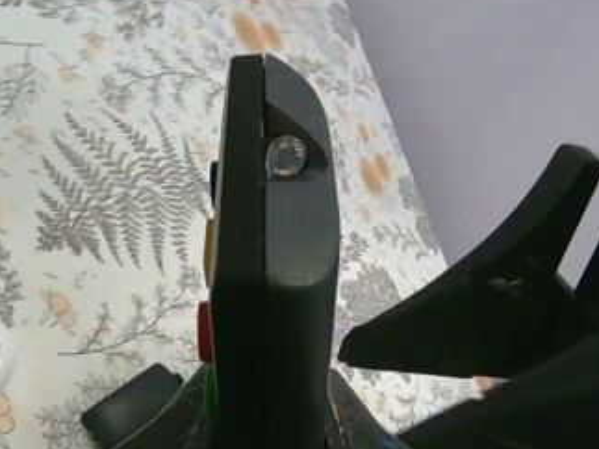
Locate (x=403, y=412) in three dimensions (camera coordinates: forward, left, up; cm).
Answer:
(57.3, -8.3, -15.1)

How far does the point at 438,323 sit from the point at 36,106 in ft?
0.764

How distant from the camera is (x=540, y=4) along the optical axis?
782mm

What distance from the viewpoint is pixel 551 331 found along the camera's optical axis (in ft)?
0.948

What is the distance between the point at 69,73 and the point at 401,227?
0.396 meters

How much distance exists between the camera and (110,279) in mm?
371

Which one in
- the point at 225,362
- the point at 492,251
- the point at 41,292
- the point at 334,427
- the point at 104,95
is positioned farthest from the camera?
the point at 104,95

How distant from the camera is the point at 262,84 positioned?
0.096 metres

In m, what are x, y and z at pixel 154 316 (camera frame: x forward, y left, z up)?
(0.386, 0.078, -0.049)

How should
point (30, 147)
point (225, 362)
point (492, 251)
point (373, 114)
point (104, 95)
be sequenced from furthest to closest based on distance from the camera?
1. point (373, 114)
2. point (104, 95)
3. point (30, 147)
4. point (492, 251)
5. point (225, 362)

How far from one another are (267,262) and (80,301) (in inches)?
11.71

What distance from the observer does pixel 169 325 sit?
1.288ft

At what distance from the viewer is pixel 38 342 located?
31.9cm

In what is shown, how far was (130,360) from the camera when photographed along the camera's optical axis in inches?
14.12

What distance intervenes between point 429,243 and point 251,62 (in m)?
0.680

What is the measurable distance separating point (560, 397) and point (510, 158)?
61.2 cm

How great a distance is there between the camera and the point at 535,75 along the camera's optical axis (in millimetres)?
785

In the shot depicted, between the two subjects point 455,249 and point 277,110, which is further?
point 455,249

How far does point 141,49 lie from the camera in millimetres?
474

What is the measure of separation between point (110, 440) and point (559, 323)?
20.1 centimetres

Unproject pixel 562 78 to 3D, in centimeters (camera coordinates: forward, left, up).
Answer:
(77.1, -27.1, 14.8)

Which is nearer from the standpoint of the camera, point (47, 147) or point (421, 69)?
point (47, 147)

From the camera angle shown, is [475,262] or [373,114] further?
[373,114]
